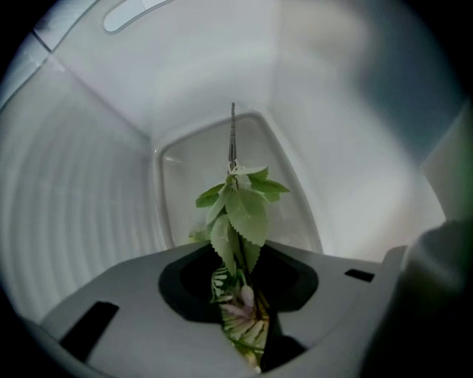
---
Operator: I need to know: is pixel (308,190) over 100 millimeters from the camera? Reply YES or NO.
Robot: YES
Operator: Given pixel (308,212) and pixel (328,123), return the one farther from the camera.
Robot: pixel (308,212)
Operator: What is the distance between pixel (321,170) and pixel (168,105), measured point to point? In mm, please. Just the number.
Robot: 518
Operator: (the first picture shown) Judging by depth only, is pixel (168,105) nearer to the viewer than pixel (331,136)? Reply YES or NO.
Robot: NO
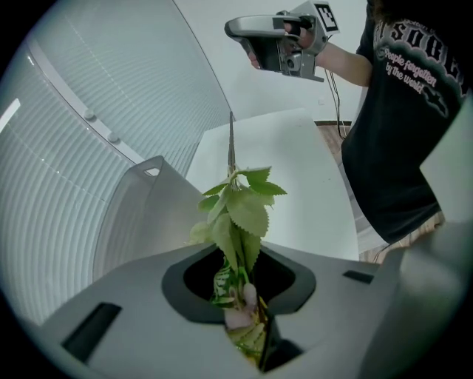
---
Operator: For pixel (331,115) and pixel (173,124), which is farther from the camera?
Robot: pixel (331,115)
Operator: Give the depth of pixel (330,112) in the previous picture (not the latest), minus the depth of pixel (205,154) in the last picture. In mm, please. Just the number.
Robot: -372
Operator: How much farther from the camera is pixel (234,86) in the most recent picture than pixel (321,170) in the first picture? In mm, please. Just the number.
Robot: 627
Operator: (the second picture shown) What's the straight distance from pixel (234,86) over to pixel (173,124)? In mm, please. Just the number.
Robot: 873
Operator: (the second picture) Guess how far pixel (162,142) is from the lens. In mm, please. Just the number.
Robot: 419
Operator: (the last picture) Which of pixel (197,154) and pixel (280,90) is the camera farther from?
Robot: pixel (280,90)
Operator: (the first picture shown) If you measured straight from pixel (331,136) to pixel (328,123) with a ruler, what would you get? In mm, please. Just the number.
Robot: 32
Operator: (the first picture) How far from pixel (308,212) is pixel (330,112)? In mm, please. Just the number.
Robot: 263
